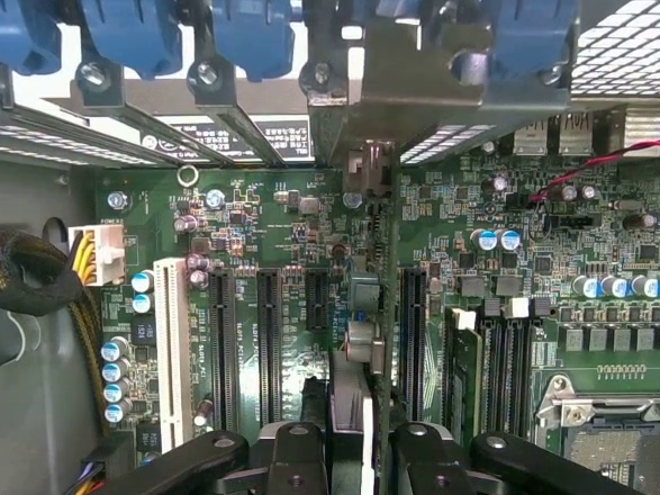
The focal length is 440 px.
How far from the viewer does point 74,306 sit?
0.18 metres

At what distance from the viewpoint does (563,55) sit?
7.7 centimetres

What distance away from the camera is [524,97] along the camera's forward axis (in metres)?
0.08

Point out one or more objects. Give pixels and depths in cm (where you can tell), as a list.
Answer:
- green motherboard (595,273): 19.3 cm
- gpu (361,316)
- CPU socket (613,430): 19.6 cm

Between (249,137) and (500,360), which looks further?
(500,360)

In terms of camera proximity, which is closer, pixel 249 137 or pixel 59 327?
pixel 249 137

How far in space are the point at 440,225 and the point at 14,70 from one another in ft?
0.51

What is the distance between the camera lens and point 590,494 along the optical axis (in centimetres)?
8.1

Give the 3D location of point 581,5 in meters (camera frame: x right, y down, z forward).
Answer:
(0.047, -0.045, 0.083)

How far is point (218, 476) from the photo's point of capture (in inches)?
3.59

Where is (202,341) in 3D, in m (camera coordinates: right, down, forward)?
(-0.055, 0.041, 0.191)

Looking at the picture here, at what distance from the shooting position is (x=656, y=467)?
0.20 metres

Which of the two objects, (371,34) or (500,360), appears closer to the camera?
(371,34)

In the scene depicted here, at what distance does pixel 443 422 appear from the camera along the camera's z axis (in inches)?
7.66

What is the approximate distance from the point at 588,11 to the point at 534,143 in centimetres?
9.1

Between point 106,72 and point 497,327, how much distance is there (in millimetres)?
170

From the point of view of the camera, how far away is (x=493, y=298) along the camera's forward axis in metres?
0.18

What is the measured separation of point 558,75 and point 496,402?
156 millimetres
